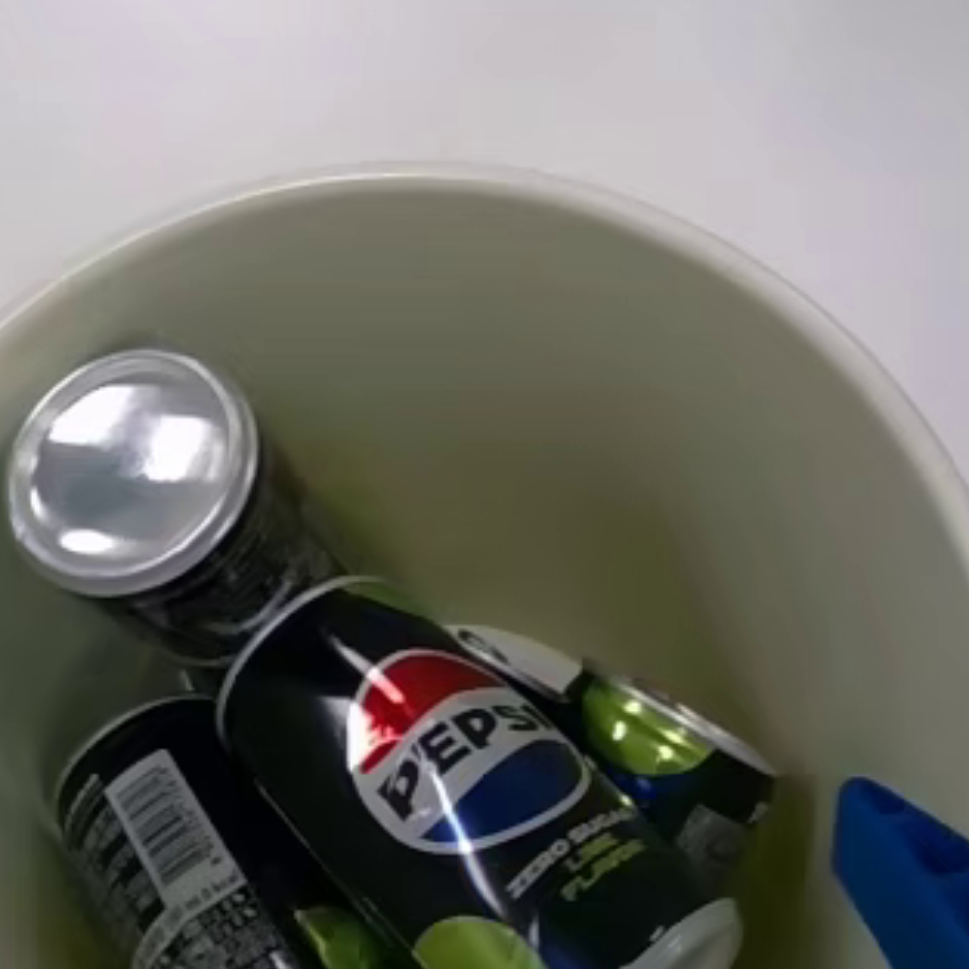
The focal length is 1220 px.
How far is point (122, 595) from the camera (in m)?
0.228
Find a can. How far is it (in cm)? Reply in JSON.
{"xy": [564, 942], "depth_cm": 20.6}
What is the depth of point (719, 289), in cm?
22.7
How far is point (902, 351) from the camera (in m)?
0.461
